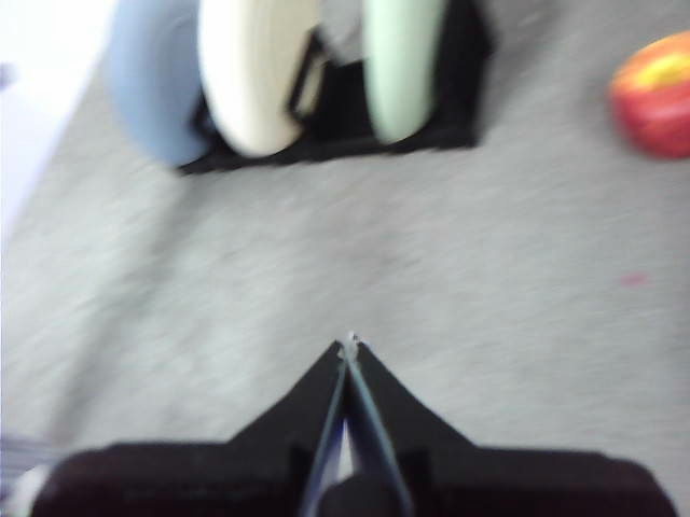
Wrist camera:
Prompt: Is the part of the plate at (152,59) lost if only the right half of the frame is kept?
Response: Yes.

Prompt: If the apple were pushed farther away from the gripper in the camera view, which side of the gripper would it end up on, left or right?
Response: Right.

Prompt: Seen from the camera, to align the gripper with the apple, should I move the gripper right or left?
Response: Right.

